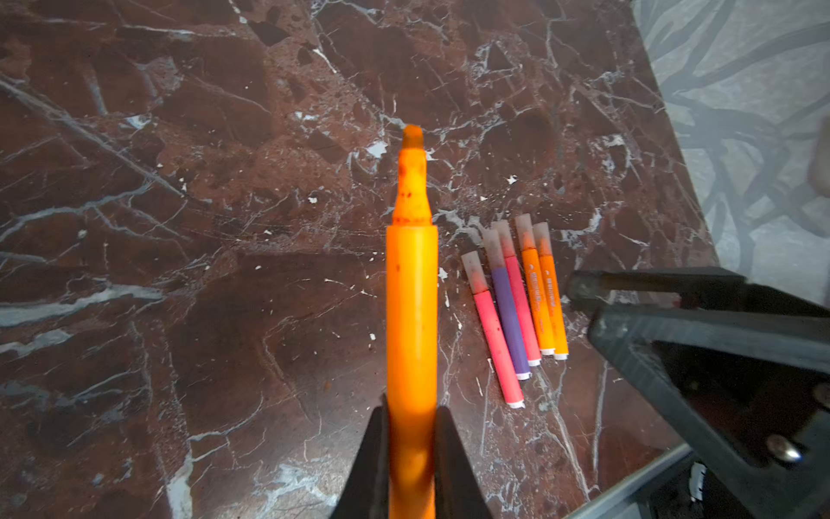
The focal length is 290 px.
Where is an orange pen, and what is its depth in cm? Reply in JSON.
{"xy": [412, 314], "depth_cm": 7.7}
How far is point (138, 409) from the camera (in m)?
0.170
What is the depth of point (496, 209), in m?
0.312
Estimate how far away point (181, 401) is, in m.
0.178
